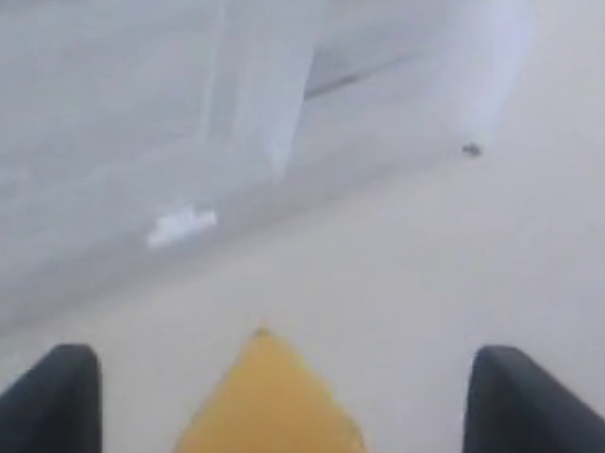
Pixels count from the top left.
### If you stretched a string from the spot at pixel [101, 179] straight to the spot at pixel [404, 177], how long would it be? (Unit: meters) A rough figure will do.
~0.16 meters

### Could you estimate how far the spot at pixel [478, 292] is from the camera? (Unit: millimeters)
Around 408 millimeters.

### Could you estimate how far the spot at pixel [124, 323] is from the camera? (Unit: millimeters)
Roughly 391 millimeters.

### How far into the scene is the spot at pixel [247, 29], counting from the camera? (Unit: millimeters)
Depth: 344 millimeters.

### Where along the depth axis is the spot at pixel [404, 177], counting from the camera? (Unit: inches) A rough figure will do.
The camera is 18 inches from the spot at pixel [404, 177].

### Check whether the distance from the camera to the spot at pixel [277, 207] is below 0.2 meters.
no

